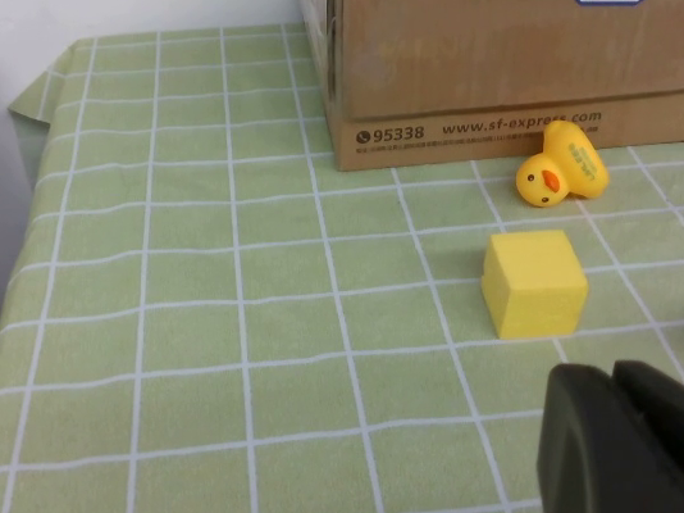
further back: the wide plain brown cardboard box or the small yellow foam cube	the wide plain brown cardboard box
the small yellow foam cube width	2 inches
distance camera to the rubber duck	17 inches
